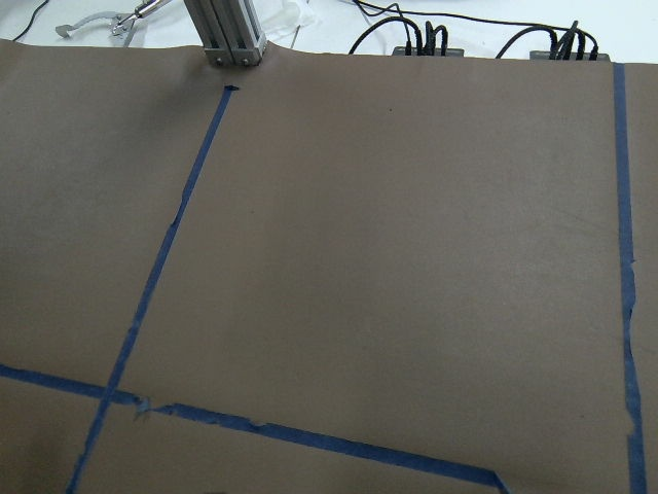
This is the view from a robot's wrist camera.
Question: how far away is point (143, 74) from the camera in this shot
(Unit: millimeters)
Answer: 571 millimeters

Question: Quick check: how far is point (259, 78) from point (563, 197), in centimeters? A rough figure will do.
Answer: 34 centimeters

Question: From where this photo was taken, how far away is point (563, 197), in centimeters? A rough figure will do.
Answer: 41 centimeters

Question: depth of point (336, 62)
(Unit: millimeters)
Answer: 530 millimeters

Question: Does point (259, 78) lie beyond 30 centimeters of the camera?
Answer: yes

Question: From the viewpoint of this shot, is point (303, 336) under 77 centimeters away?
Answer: yes

